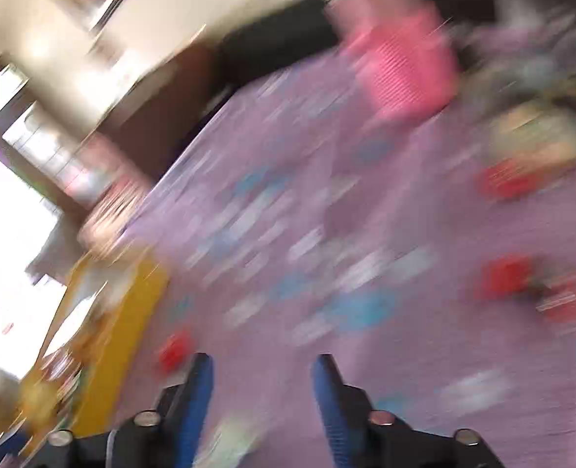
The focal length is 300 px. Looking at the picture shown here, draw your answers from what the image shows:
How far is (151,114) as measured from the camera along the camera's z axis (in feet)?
4.30

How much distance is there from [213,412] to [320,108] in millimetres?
385

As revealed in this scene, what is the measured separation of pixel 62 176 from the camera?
2.54m

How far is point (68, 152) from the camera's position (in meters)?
2.58

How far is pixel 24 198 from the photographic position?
2189 millimetres

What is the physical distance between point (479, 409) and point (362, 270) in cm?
12.1

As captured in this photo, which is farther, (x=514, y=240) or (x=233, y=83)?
(x=233, y=83)

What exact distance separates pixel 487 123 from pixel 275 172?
0.733ft

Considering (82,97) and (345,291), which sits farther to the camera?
(82,97)

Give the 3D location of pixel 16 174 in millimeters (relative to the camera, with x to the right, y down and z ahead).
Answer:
(-2686, -763, 2095)

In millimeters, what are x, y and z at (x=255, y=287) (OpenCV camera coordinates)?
(-27, 45, 249)

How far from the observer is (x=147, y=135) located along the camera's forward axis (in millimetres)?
1309

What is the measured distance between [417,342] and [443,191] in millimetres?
115

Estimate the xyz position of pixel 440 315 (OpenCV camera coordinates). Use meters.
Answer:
(0.092, 0.045, 0.158)

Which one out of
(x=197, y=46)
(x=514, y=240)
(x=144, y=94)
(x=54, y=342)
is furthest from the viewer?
(x=197, y=46)

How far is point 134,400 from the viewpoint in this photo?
237mm

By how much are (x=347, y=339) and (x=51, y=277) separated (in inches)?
132.94

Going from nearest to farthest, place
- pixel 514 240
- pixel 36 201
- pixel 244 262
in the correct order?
pixel 514 240 → pixel 244 262 → pixel 36 201

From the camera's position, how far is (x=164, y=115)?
1.36m

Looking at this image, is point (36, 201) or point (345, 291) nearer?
point (345, 291)

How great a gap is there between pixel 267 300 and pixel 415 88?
24.3 cm

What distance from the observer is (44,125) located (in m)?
2.32

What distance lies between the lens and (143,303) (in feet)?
0.97
